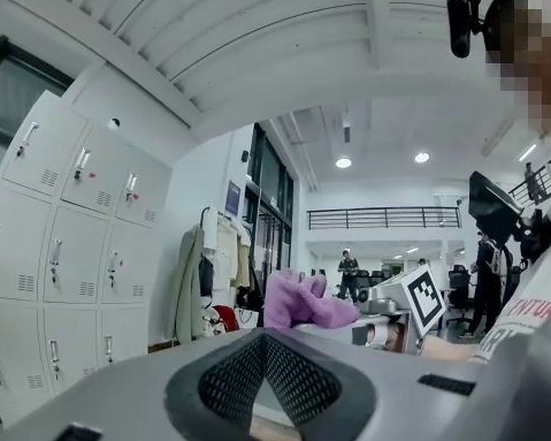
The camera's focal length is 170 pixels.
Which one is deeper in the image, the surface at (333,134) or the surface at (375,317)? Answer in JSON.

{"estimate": "surface at (333,134)"}

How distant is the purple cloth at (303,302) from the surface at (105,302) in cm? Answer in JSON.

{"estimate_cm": 105.3}

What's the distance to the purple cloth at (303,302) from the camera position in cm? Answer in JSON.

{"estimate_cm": 14.5}

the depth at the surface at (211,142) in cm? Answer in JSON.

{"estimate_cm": 222.6}

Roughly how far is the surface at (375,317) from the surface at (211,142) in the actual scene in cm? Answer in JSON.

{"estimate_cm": 257.9}

